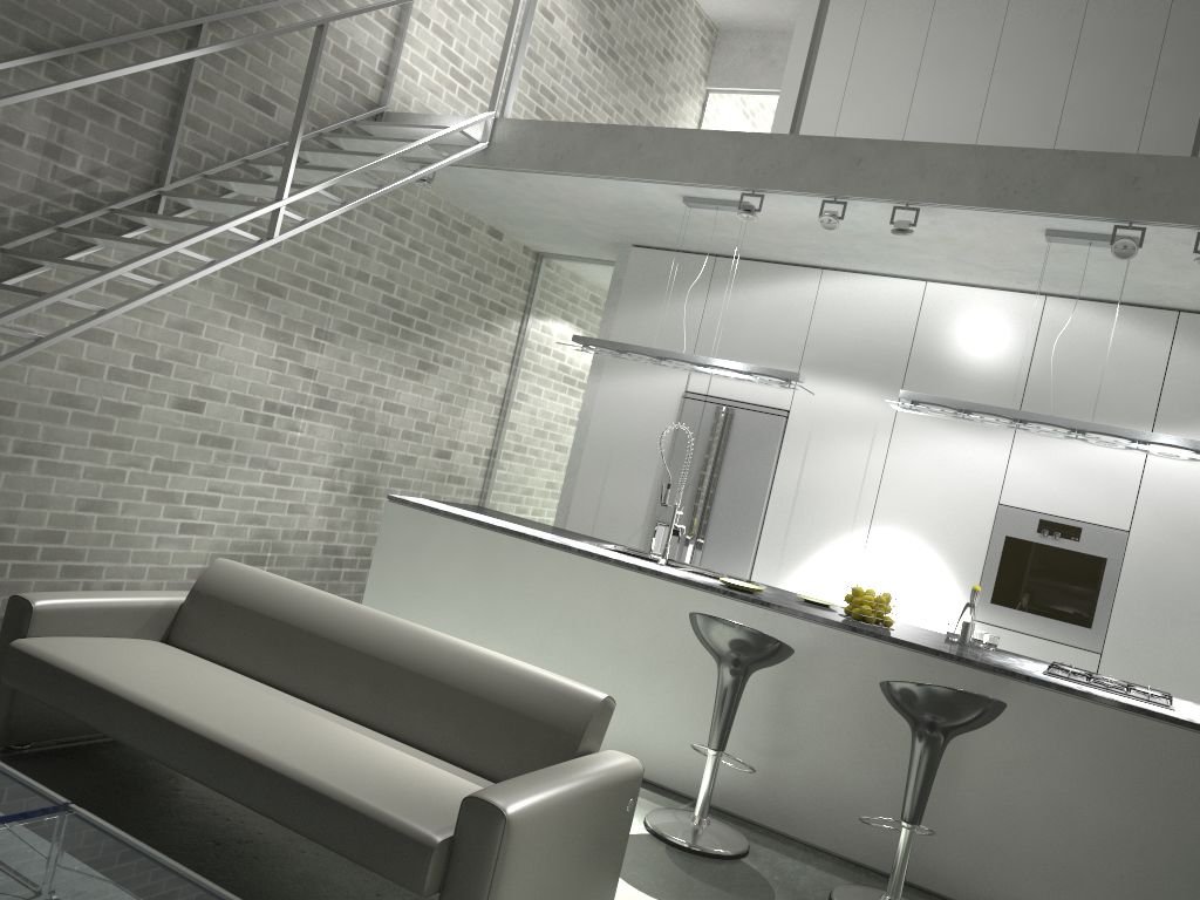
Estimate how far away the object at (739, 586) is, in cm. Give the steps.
Endpoints: (719, 581), (763, 590)
Physical span ≈ 21.7 cm
Span in the image = √((763 - 719)² + (590 - 581)²) = 45 px
Focal length ≈ 1040 px
Depth = focal length × physical span / span in the image = 1040 × 21.7 / 45 = 501.5 cm
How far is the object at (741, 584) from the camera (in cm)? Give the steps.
Endpoints: (719, 580), (763, 590)
Physical span ≈ 21.8 cm
Span in the image = √((763 - 719)² + (590 - 580)²) = 45 px
Depth = focal length × physical span / span in the image = 1040 × 21.8 / 45 = 503.8 cm
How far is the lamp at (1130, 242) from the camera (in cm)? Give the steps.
Endpoints: (1110, 242), (1143, 242)
Physical span ≈ 14.9 cm
Span in the image = 1143 - 1110 = 33 px
Depth = focal length × physical span / span in the image = 1040 × 14.9 / 33 = 469.6 cm
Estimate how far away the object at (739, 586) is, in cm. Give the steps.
Endpoints: (719, 581), (763, 590)
Physical span ≈ 21.8 cm
Span in the image = √((763 - 719)² + (590 - 581)²) = 45 px
Depth = focal length × physical span / span in the image = 1040 × 21.8 / 45 = 503.8 cm
